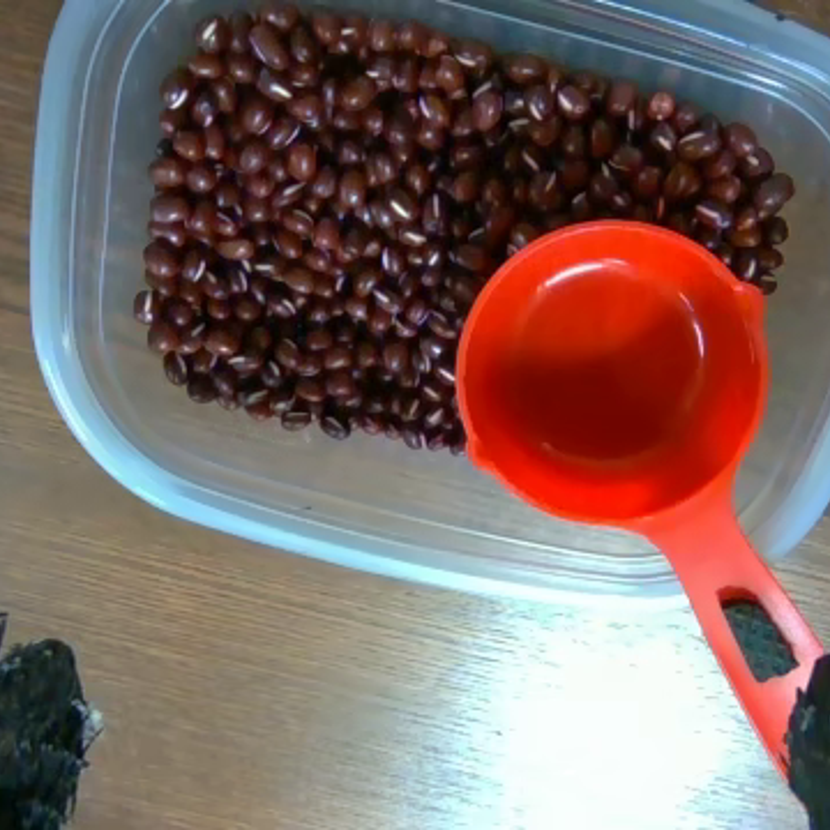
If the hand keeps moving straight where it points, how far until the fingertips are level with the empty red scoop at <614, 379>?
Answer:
~2.9 in
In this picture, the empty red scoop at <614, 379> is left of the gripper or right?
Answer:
right
